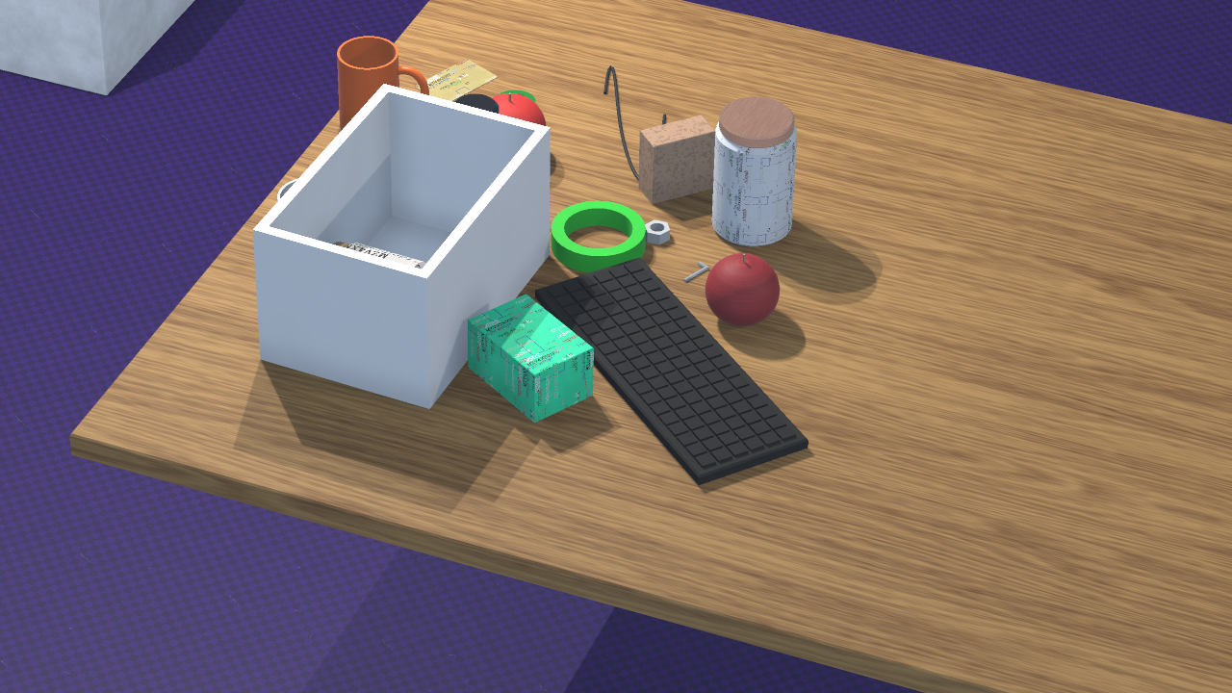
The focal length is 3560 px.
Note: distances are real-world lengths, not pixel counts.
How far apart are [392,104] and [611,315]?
33.9 centimetres

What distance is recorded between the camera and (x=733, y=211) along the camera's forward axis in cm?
392.6

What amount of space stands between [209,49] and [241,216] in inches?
17.82

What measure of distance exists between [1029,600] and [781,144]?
2.118 feet

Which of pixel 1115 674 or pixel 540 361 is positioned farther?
pixel 540 361

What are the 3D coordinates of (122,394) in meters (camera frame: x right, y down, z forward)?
(-0.516, 0.050, 3.731)

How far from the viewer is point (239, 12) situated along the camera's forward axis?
222.85 inches

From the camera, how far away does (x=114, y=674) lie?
444.9 cm

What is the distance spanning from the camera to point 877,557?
139.57 inches

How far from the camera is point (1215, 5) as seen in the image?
5.725m

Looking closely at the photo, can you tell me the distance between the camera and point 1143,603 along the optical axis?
137.73 inches

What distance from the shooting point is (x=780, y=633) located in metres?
3.460

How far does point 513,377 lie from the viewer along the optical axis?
3704mm

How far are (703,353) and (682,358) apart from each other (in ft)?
0.083

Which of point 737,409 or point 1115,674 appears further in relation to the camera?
point 737,409

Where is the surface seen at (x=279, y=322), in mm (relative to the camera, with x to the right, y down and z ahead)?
(-353, -25, 3739)
